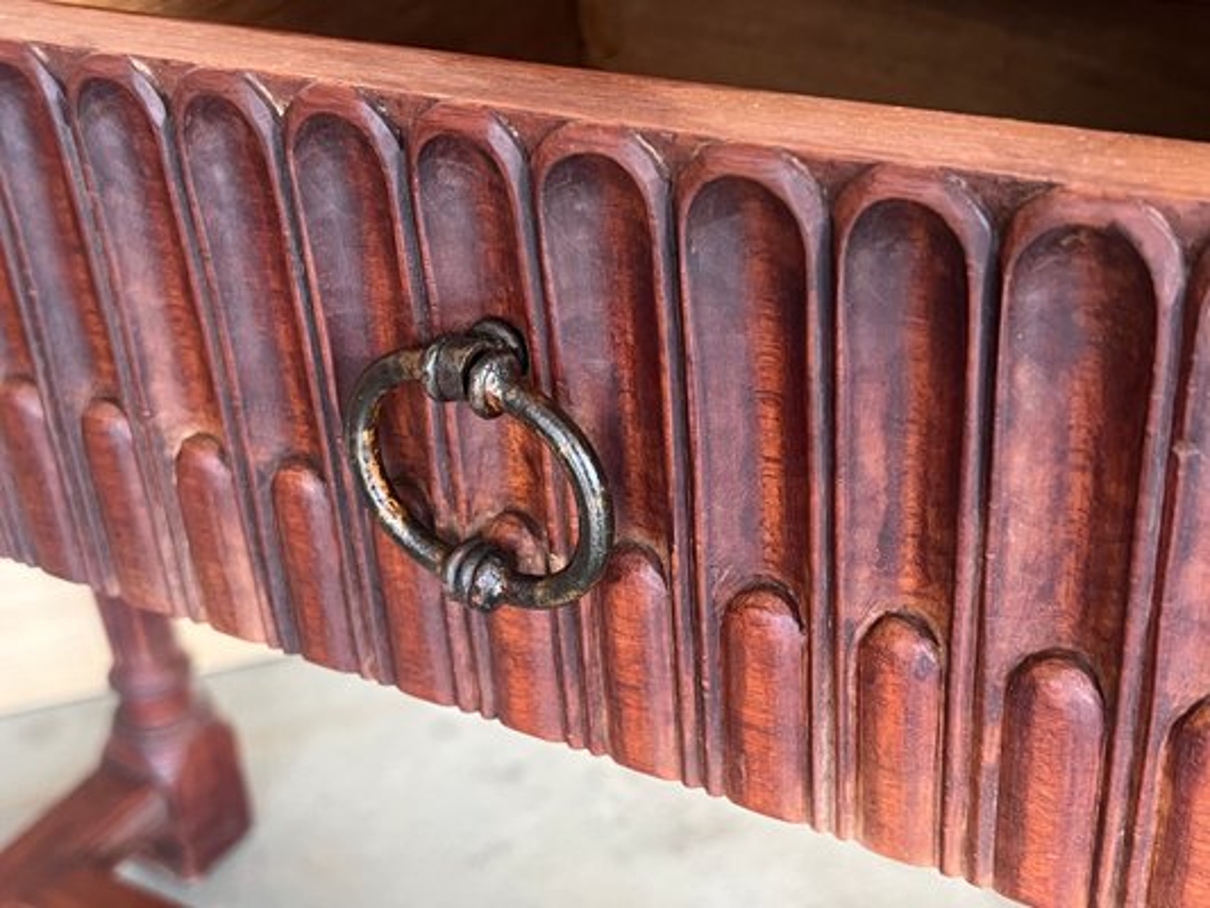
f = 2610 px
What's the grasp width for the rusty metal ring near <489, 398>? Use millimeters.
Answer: About 48 mm.
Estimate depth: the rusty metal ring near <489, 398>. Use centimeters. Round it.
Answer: The rusty metal ring near <489, 398> sits about 42 cm away.
